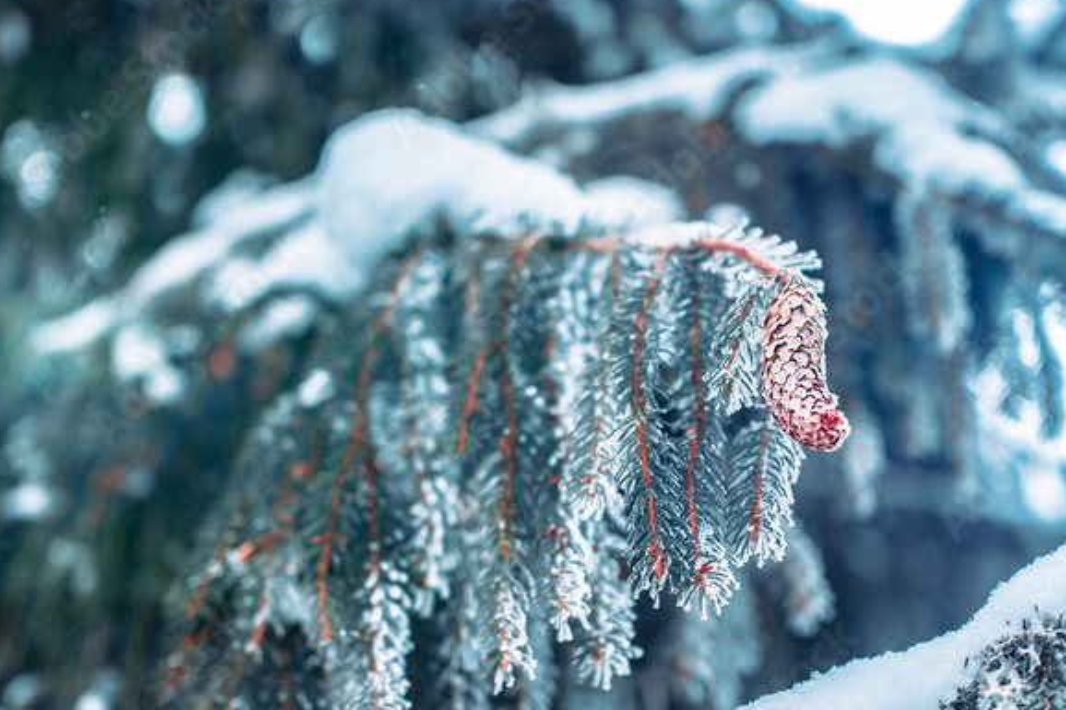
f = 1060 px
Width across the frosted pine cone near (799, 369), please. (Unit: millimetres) The width of the frosted pine cone near (799, 369) is 32 millimetres.
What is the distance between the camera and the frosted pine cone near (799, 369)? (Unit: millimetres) In camera coordinates, the frosted pine cone near (799, 369) has a depth of 538 millimetres.
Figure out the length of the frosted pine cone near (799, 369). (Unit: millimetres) The longest measurement of the frosted pine cone near (799, 369) is around 84 millimetres.
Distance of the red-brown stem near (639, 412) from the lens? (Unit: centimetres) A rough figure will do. The red-brown stem near (639, 412) has a depth from the camera of 62 centimetres.
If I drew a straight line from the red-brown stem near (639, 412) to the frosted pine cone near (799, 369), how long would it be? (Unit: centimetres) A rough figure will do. The Euclidean distance from the red-brown stem near (639, 412) to the frosted pine cone near (799, 369) measures 12 centimetres.
